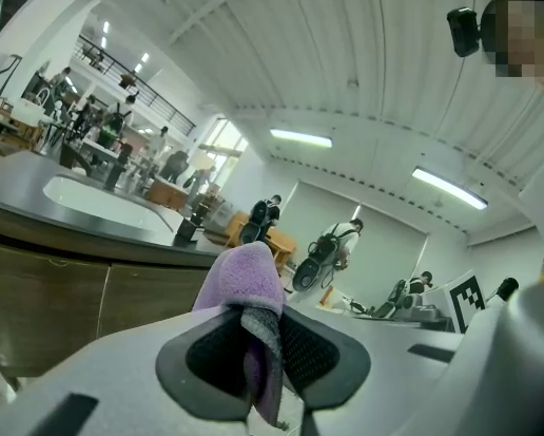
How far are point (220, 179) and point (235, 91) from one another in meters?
2.97

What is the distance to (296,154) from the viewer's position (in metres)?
4.10

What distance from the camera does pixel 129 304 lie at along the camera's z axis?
0.34m

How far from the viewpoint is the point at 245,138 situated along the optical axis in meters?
3.84

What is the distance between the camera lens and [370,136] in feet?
7.11

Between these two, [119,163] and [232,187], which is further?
[232,187]

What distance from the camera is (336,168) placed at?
146.42 inches

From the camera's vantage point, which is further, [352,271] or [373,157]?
[352,271]

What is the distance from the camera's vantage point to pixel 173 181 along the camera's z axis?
9.504ft

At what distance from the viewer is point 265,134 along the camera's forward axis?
12.596 ft

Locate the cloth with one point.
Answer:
[247,283]

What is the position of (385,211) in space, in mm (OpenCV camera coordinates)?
(2752, -170, 3518)

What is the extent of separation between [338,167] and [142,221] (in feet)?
12.94

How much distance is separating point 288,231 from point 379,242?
2318mm

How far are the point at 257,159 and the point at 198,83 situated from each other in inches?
112.06

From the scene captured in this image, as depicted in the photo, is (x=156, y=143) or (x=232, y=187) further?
(x=232, y=187)

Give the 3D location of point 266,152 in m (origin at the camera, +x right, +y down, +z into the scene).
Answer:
(-0.150, -1.968, 4.625)

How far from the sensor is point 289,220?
4.41 m
